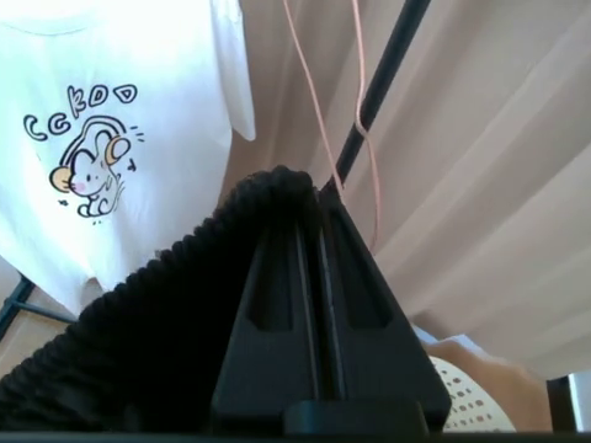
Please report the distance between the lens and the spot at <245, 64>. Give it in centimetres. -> Estimated at 59.6 centimetres.
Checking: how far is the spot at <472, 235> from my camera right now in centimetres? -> About 89.2 centimetres from the camera.
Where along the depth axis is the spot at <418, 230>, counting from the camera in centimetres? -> 93.5 centimetres.
